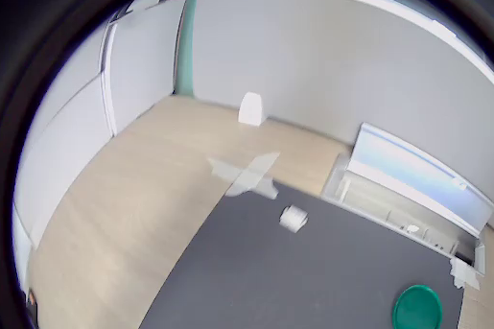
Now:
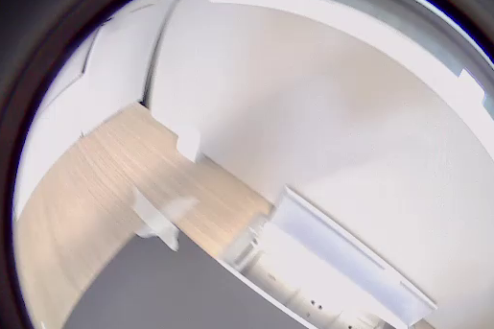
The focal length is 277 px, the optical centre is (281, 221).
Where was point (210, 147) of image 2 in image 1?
[273, 107]
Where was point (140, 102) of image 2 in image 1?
[173, 93]
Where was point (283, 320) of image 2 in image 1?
[394, 238]
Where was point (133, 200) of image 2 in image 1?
[211, 168]
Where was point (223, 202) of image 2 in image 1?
[304, 151]
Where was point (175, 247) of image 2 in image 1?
[274, 196]
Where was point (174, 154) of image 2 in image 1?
[236, 124]
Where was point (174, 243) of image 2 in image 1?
[272, 191]
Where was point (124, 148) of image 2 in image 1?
[176, 130]
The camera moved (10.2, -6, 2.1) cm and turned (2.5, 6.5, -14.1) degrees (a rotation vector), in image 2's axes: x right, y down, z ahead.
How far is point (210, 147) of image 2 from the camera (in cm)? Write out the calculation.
Match in image 1: (273, 107)
Lens distortion: too large to triangulate
Estimated depth ≈ 41.6 cm
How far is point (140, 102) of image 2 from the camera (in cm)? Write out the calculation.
Match in image 1: (173, 93)
Lens distortion: too large to triangulate
Estimated depth ≈ 50.2 cm
